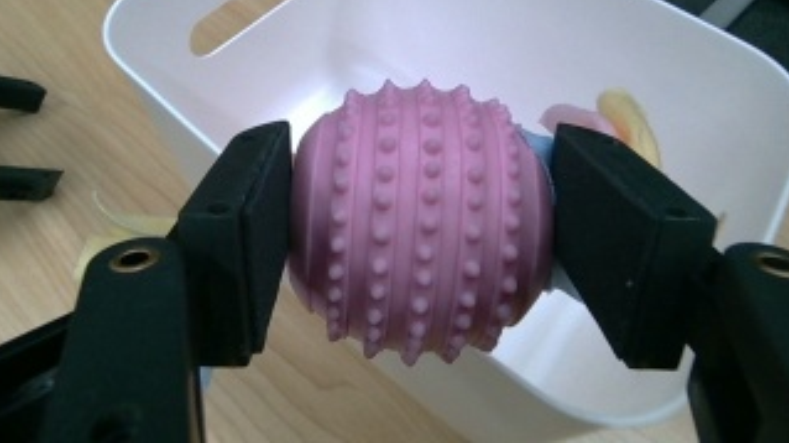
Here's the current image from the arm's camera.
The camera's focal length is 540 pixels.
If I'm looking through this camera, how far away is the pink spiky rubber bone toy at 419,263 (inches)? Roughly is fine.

About 4 inches

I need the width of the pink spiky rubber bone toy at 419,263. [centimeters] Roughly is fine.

About 5 centimeters

